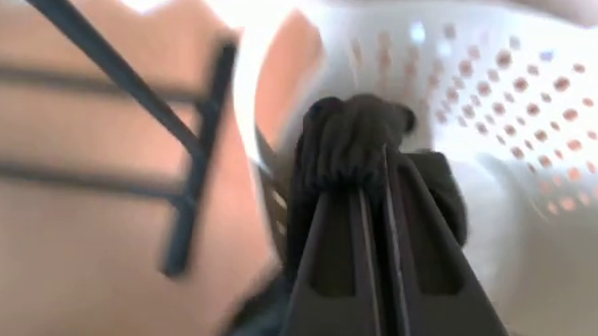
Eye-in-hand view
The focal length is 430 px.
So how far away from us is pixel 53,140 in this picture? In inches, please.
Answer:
Maybe 30.3in.
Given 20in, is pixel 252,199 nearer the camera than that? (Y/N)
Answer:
N
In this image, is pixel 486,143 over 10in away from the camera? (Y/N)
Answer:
Y
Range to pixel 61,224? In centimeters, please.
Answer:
Roughly 72.2cm.
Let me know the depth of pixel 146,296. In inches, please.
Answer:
Roughly 26.4in from the viewpoint.
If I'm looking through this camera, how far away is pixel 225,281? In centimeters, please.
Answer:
The camera is 66.7cm from pixel 225,281.
